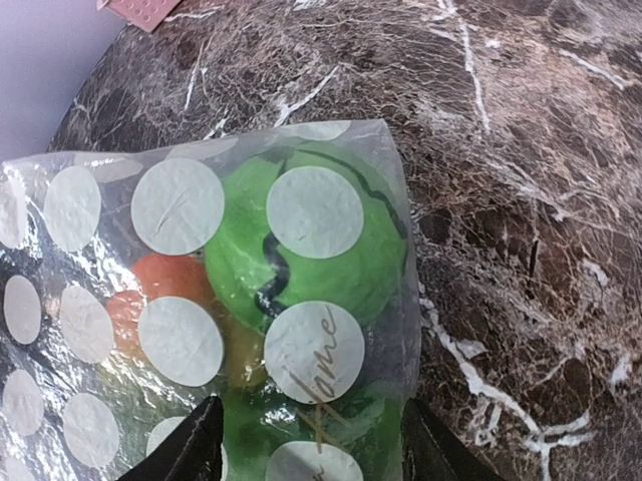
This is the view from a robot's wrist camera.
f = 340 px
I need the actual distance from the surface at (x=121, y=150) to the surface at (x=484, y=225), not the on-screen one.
roughly 33.7 cm
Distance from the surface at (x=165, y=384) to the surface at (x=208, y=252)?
roughly 4.2 cm
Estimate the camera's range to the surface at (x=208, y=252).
roughly 9.7 cm
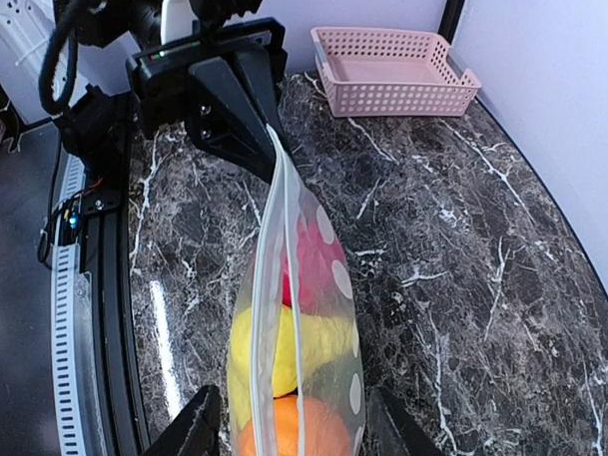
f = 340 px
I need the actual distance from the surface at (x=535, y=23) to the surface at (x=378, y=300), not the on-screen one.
roughly 58.0 cm
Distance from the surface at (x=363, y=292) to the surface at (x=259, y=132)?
roughly 29.7 cm
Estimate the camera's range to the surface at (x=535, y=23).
roughly 45.5 cm
